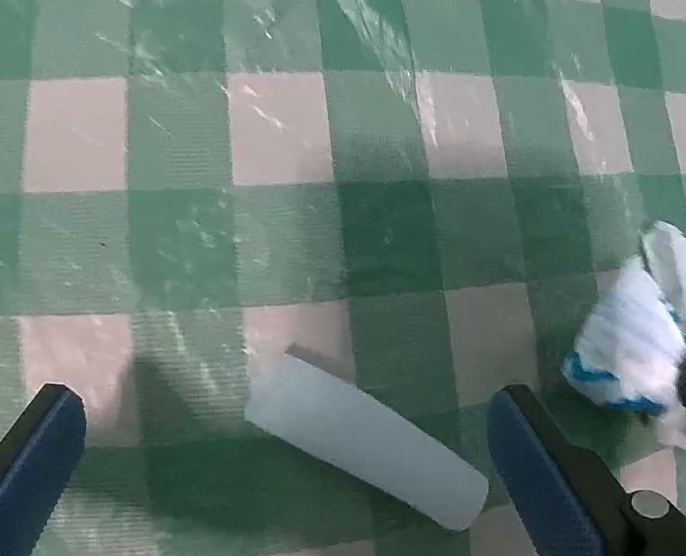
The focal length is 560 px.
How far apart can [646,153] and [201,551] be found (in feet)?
0.674

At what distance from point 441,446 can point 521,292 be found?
5.7 centimetres

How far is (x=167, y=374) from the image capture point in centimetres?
13.8

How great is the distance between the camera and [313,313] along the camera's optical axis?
0.153 m

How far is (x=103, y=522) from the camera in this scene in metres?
0.125

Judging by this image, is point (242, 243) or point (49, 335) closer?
point (49, 335)

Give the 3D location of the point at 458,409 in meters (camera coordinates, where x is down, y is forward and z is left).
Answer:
(0.039, 0.160, -0.035)

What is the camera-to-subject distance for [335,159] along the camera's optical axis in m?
0.160

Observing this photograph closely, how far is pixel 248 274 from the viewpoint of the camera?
149 mm

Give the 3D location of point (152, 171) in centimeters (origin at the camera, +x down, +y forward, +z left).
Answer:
(-2.9, 14.5, 5.3)

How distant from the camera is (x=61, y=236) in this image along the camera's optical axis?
0.440ft

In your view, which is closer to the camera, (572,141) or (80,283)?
(80,283)

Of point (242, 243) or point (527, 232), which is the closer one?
point (242, 243)

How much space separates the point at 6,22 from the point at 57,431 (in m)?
0.125

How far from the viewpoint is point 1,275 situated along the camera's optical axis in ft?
0.414

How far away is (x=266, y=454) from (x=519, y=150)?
12.4cm

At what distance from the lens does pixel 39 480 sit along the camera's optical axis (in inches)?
3.28

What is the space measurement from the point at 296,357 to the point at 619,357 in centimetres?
9.2

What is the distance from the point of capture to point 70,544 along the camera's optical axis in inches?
4.74

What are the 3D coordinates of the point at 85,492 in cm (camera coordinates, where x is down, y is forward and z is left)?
(5.7, 12.5, 6.5)

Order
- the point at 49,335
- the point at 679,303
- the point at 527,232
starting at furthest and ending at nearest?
the point at 527,232 → the point at 679,303 → the point at 49,335

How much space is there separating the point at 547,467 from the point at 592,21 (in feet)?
0.577

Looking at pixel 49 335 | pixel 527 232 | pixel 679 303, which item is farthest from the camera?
pixel 527 232
